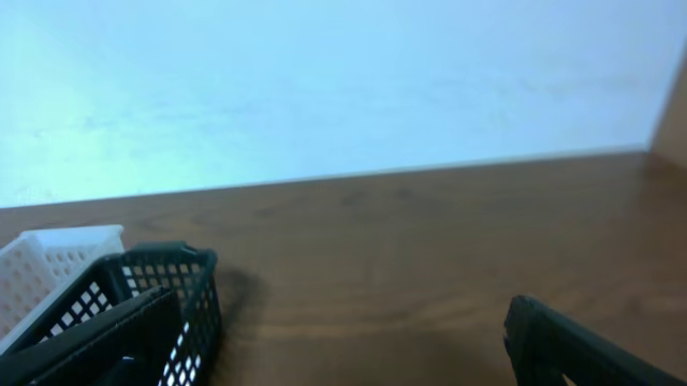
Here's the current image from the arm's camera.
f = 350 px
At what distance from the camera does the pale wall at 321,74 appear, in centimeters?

About 54.6cm from the camera.

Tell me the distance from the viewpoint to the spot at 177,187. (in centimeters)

Maybe 64.0cm.

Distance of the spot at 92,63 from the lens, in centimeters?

52.7cm.

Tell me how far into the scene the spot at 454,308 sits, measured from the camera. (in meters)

It's about 0.353m away.

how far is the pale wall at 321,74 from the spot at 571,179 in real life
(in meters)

About 0.434m, straight-line.

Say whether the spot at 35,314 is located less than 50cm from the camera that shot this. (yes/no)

Yes

